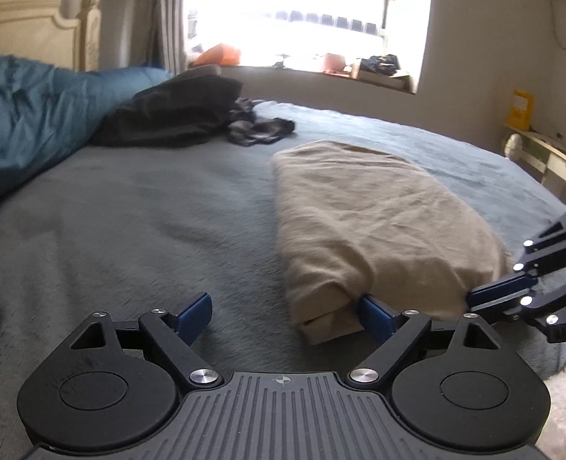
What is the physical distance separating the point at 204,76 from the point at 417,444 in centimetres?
61.8

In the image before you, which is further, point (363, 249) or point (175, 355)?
point (363, 249)

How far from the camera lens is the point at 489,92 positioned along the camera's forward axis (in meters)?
1.21

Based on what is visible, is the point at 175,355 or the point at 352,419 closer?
the point at 352,419

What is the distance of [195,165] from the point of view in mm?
359

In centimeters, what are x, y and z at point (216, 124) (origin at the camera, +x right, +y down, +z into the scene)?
(-12.3, -19.6, 47.1)

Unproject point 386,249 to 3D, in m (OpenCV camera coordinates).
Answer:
(0.066, 0.012, 0.166)

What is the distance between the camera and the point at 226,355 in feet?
0.46

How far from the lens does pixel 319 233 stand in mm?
166

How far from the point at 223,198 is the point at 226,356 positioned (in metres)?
0.18

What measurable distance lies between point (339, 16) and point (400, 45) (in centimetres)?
57.8

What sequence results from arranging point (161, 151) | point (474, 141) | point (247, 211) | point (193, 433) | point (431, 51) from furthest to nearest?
1. point (474, 141)
2. point (431, 51)
3. point (161, 151)
4. point (247, 211)
5. point (193, 433)

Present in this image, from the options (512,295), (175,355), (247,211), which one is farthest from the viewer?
(247,211)

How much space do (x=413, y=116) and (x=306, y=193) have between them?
1570 mm

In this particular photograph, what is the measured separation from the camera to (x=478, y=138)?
1.37 meters

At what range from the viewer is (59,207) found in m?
0.24

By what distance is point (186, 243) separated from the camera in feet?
0.71

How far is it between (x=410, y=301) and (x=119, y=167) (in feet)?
1.28

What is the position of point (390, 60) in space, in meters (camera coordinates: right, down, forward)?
(0.778, -1.237, 1.584)

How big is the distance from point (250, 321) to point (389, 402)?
12.1 centimetres

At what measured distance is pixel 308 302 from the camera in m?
0.14

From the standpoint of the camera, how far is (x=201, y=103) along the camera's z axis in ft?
1.55

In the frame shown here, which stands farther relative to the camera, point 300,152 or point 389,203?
point 300,152
